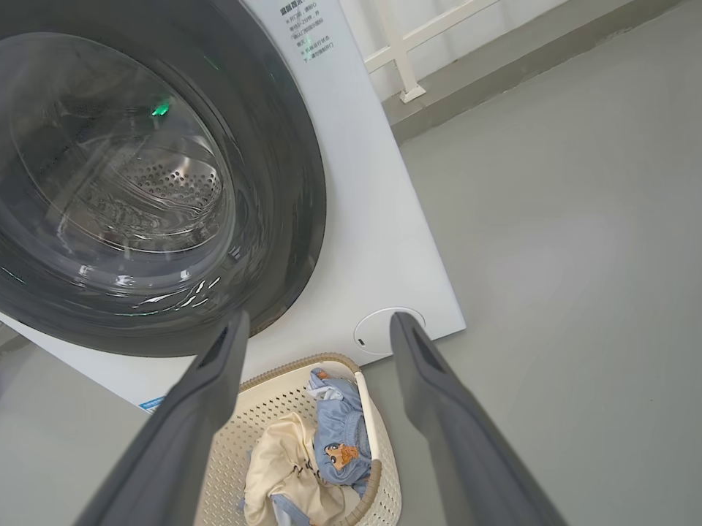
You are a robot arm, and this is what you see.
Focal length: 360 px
Tell me how far into the scene the spot at (74, 79) sits, measured from the camera. No need to be exact.
Answer:
30 centimeters
Need depth of the spot at (57, 224) from the camera. No need to be exact.
Answer:
36 centimeters
How far does the spot at (611, 91) lie from the point of view of this shot? No need to be exact.
Answer:
83 centimeters
